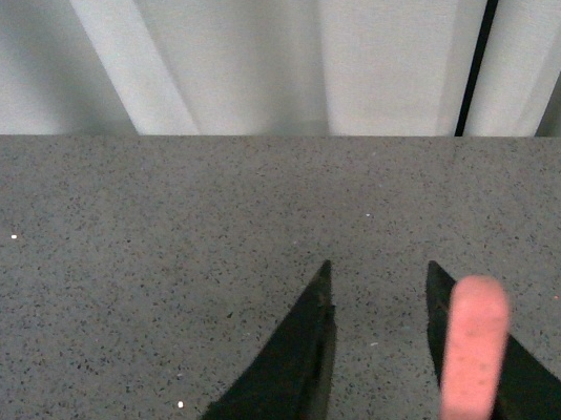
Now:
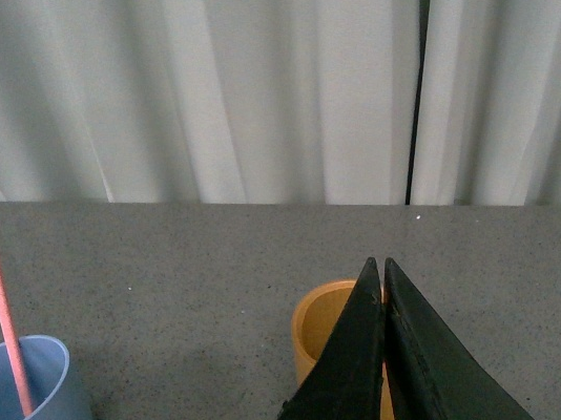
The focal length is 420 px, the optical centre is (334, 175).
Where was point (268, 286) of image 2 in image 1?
[228, 315]
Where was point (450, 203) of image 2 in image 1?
[534, 132]
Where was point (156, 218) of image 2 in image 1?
[50, 169]
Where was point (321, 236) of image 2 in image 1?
[324, 202]
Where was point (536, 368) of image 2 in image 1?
out of view
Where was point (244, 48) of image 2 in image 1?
out of view
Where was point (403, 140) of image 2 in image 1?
[474, 22]
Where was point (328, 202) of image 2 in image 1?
[333, 131]
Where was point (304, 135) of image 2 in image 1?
[286, 16]
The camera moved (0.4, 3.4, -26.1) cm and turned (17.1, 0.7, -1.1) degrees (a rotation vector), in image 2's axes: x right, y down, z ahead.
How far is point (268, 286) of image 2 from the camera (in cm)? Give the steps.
Same point in image 1: (228, 315)
Lens distortion: small
Corrected for the turn = (228, 315) rotated by (-17.1, -0.7, 1.1) degrees = (200, 473)
Shift in y = 473 - 286 = 187 px
Pixels from centre = 473 - 175 = 298 px
Depth = (focal length * move down - pixels from centre * move ahead) / shift = (420 * 3.4 - 298 * (-26.1)) / 187 = (1428 - (-7777.8)) / 187 = 9205.8 / 187 = 49.2 cm
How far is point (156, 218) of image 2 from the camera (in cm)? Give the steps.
Same point in image 1: (50, 169)
Lens distortion: small
Corrected for the turn = (50, 169) rotated by (-17.1, -0.7, 1.1) degrees = (30, 292)
Shift in x = 30 - 156 = -126 px
Pixels from centre = 30 - 334 = -304 px
Depth = (focal length * move right - pixels from centre * move ahead) / shift = (420 * 0.4 - (-304) * (-26.1)) / (-126) = (168 - 7934.4) / (-126) = -7766.4 / (-126) = 61.6 cm
